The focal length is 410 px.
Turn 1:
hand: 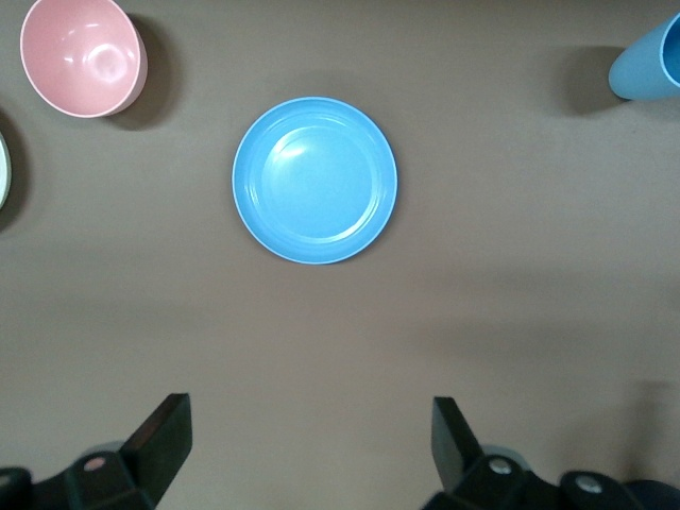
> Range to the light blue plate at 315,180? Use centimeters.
About 51 cm.
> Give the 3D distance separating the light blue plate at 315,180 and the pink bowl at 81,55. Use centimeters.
Around 32 cm.
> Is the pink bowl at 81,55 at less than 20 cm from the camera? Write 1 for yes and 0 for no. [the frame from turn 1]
0
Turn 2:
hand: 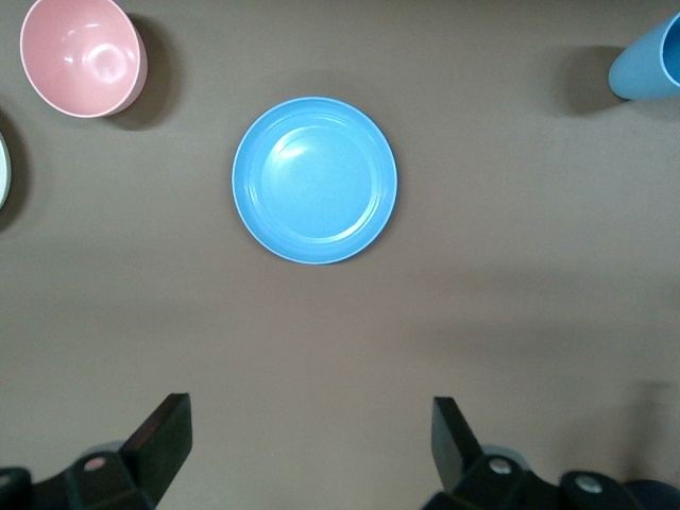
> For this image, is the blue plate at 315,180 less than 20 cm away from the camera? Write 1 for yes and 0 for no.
0
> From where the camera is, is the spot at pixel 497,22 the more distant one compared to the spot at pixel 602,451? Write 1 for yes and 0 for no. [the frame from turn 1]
0
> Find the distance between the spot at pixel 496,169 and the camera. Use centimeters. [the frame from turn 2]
Estimated at 51 cm.
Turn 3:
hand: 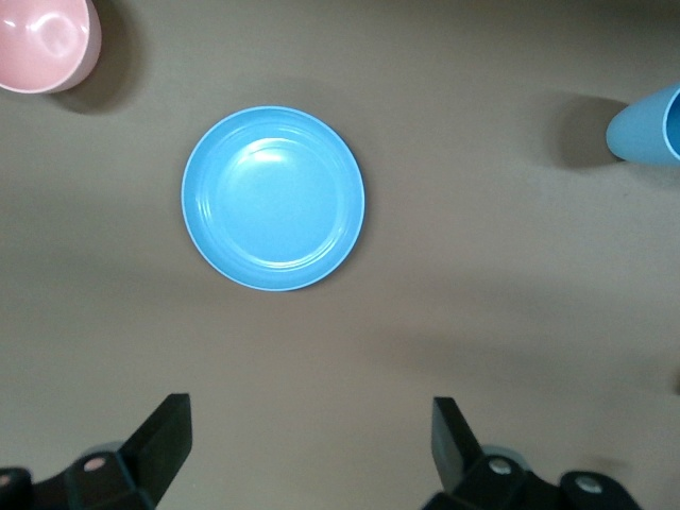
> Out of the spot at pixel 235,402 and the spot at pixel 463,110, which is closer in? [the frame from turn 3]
The spot at pixel 463,110 is nearer the lens.
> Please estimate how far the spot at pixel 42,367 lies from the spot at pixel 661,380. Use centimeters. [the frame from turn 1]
About 86 cm.
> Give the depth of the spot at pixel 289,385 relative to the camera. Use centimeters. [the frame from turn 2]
The depth is 57 cm.
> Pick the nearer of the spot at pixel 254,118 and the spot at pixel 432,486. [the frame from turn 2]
The spot at pixel 254,118.
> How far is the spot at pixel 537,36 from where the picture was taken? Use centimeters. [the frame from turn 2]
I'd say 48 cm.
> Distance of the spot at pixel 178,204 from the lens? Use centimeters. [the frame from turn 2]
Estimated at 53 cm.
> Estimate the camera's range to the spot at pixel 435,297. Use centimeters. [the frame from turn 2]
54 cm, roughly.
